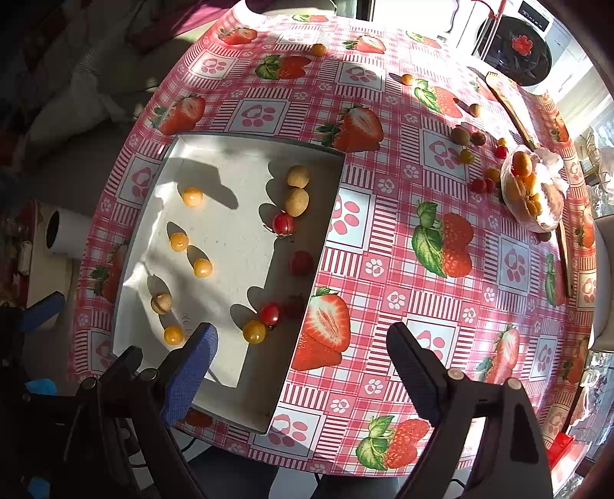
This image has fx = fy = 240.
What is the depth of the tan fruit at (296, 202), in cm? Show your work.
Real size ≈ 2.9 cm
Endpoints: (290, 215), (303, 189)
Size in pixels = √((303 - 290)² + (215 - 189)²) = 29 px
Distance = focal length × real size / size in pixels = 240 × 2.9 / 29 = 24.0 cm
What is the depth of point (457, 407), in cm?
5.3
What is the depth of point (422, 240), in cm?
23.6
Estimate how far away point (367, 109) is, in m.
0.264
